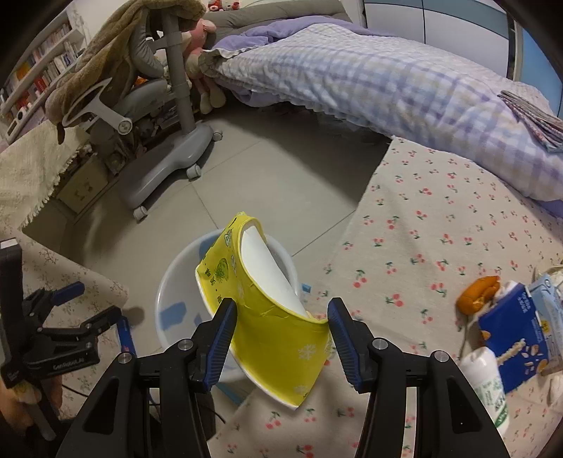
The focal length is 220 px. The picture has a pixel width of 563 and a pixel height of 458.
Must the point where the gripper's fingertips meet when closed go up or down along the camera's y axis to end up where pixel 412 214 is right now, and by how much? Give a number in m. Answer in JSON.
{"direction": "up", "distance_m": 0.076}

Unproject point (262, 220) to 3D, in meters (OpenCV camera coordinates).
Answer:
(-0.065, -0.088, 0.672)

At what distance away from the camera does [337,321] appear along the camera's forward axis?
9.5cm

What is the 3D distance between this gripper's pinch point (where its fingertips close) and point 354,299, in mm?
90

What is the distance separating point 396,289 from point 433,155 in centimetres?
24.5

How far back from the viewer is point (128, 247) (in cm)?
75.5

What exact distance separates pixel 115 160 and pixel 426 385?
170.9cm

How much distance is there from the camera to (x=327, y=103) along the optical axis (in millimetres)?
491

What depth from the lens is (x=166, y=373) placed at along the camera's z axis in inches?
2.23

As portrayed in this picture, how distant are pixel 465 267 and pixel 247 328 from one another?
0.719 ft

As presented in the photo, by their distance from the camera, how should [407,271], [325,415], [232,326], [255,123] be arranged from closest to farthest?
[232,326] → [325,415] → [407,271] → [255,123]

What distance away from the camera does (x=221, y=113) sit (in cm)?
125.4

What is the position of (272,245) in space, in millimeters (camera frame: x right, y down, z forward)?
(-12, -3, 245)

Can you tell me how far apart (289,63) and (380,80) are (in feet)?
1.183

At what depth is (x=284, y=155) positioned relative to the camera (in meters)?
0.827

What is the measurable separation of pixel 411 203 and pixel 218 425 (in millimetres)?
592

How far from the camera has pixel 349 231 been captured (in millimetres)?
234

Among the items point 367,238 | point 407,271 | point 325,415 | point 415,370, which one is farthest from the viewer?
point 367,238

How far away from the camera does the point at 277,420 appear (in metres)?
0.145

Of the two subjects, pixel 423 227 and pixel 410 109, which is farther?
pixel 410 109

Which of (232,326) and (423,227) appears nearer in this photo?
(232,326)

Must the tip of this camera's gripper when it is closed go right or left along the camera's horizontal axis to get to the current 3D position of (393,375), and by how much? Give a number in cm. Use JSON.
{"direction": "right", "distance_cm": 3.5}

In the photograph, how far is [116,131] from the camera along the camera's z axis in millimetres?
551

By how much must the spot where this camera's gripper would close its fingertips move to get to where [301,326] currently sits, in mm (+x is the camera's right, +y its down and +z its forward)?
(8, 5, -20)

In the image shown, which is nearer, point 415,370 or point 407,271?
point 415,370

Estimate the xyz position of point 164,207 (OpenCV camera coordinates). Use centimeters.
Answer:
(-51.2, -17.4, 82.3)

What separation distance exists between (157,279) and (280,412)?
64.1 centimetres
